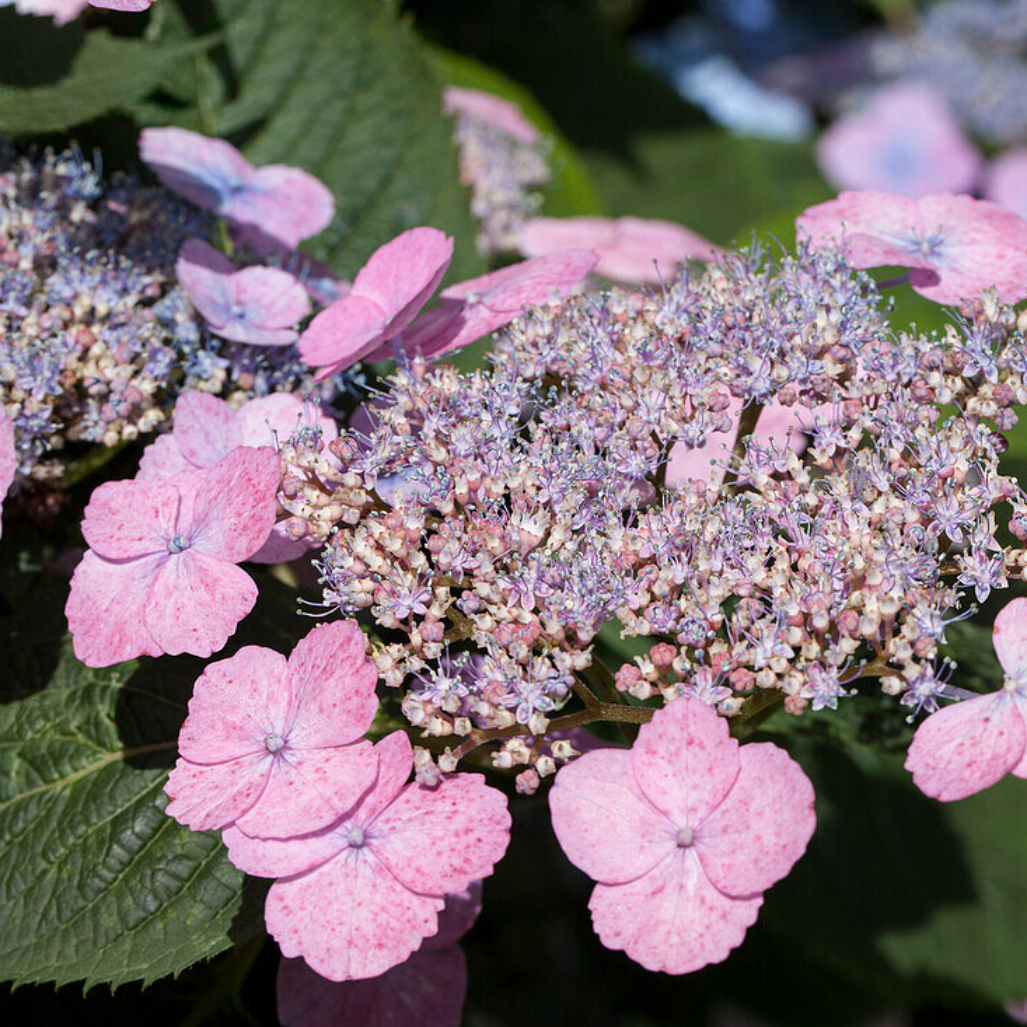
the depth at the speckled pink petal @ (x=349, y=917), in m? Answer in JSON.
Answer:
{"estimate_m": 0.239}
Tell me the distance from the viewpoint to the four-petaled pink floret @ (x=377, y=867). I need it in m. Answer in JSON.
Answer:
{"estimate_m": 0.241}
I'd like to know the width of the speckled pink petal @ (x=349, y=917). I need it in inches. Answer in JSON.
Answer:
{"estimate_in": 0.8}
